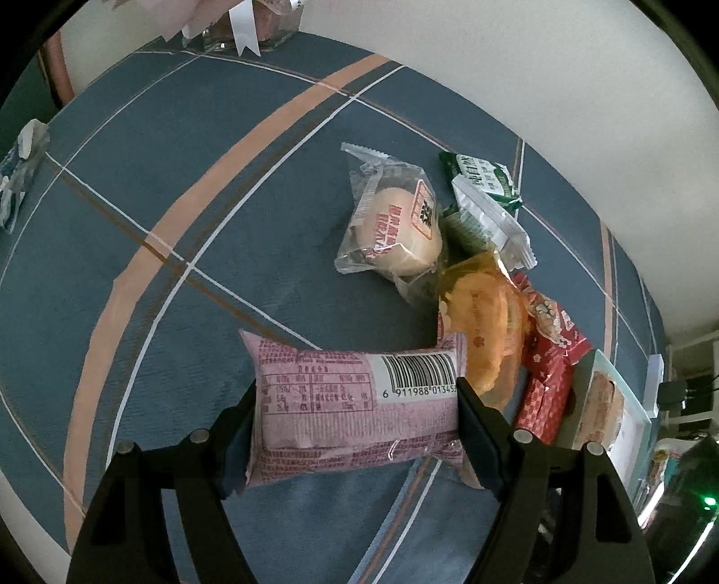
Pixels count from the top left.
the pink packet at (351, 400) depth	9 cm.
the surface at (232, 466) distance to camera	7 cm.
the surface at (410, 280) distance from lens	16 cm.
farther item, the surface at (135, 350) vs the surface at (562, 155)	The surface at (562, 155).
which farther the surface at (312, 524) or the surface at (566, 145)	The surface at (566, 145).
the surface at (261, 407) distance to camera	8 cm.
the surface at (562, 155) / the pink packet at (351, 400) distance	44 cm.
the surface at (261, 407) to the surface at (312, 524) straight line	11 cm.
